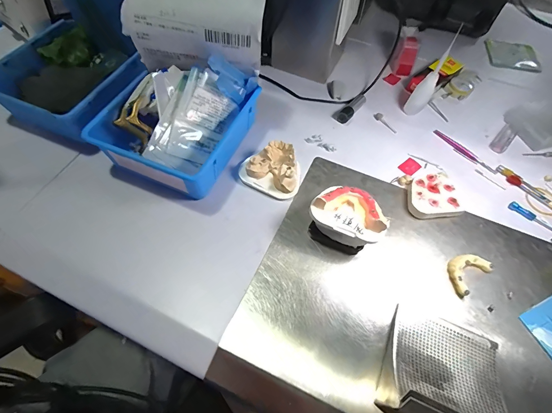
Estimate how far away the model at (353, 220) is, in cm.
33.7
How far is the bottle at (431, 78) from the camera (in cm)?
41.2
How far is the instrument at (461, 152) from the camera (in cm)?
42.3
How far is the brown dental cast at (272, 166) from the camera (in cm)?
38.1
